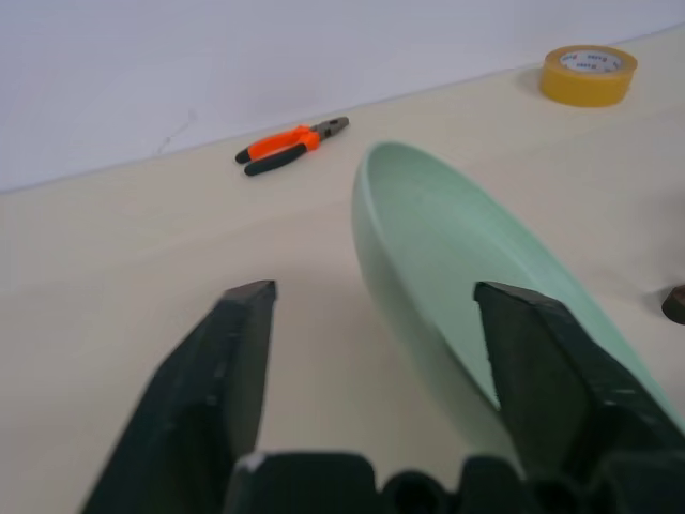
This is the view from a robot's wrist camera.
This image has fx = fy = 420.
Input: distance camera the point at (439, 162)
Use centimeters.
Output: 25.0 cm
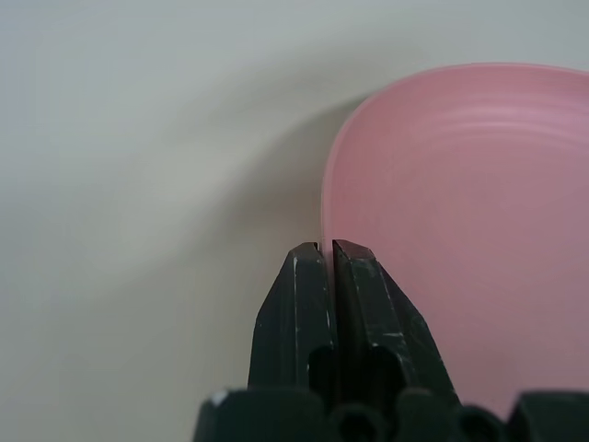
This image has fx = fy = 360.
Input: distance camera the point at (251, 190)
Use centimeters.
Output: 14.7 cm
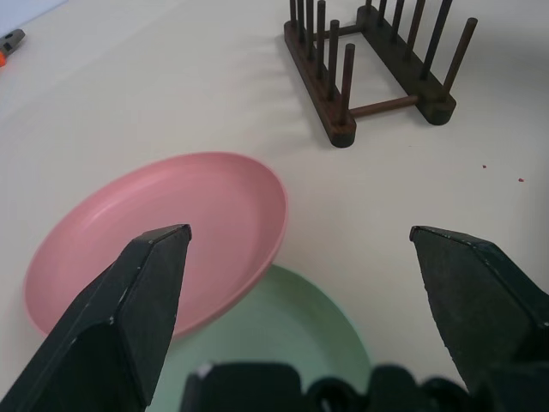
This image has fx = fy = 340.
Input: distance camera the point at (392, 84)
Use centimeters.
Output: 34.7 cm
